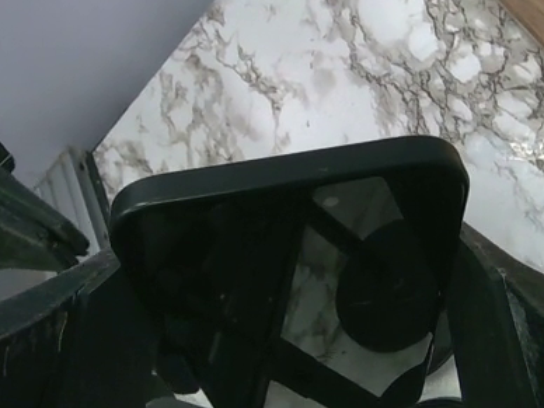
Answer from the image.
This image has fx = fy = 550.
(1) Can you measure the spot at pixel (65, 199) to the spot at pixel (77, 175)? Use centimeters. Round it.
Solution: about 3 cm
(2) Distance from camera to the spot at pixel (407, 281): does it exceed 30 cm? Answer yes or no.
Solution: no
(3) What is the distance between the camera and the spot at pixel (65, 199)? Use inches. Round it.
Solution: about 27 in
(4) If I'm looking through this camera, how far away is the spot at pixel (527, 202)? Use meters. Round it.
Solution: about 0.33 m
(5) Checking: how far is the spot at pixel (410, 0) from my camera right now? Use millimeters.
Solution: about 417 mm
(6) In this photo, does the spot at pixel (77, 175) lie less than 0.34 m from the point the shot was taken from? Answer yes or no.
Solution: no
